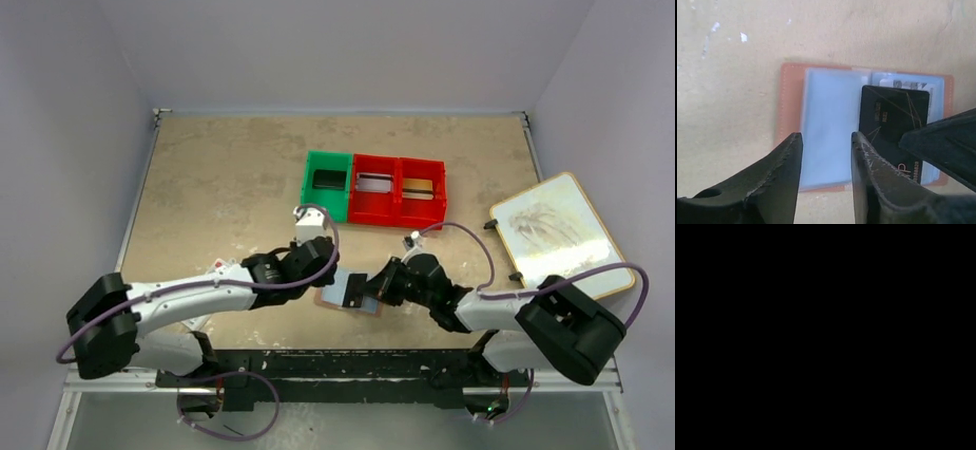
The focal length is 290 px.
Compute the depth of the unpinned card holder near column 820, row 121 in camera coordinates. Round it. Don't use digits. nine inches
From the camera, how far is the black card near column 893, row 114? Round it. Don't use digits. nine inches
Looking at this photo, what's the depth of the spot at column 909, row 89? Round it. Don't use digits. nine inches
